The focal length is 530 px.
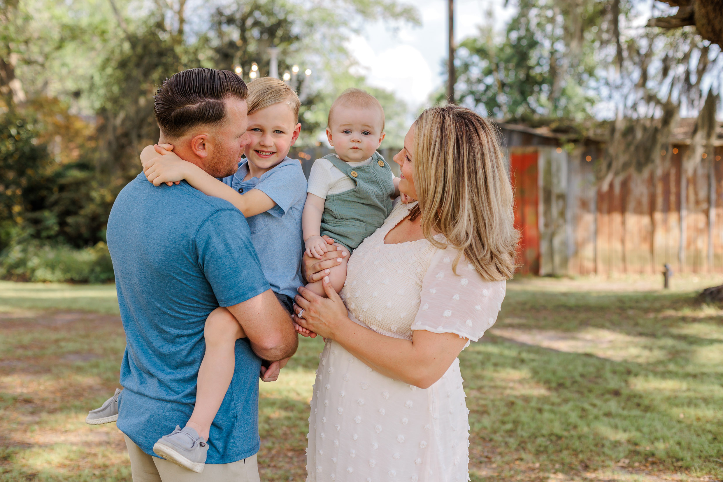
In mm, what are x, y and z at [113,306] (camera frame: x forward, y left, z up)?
(8570, 3985, -1056)

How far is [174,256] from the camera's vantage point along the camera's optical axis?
56.8 inches

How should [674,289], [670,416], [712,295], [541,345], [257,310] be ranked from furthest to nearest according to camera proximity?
[674,289], [712,295], [541,345], [670,416], [257,310]

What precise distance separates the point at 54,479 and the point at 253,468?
236 cm

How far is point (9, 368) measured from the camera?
5.30m

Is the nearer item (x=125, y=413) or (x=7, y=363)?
(x=125, y=413)

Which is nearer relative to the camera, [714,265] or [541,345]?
[541,345]

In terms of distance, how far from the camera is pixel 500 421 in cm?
426

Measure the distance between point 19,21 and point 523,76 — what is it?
59.0 ft

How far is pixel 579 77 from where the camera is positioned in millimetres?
21594

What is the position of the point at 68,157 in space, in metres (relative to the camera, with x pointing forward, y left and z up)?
(17.17, 9.44, 2.71)

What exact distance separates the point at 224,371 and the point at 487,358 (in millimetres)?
4742

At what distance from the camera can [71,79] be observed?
27984 mm

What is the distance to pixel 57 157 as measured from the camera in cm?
1627

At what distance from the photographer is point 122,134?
49.3 ft

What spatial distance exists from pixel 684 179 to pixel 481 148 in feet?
39.2

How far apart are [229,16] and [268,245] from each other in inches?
606

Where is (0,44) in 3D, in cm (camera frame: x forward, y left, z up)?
(1552, 1052, 573)

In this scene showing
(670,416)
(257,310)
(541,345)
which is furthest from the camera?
(541,345)

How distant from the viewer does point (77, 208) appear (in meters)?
14.4

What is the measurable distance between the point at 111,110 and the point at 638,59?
1321cm

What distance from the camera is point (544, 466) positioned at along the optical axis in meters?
3.59
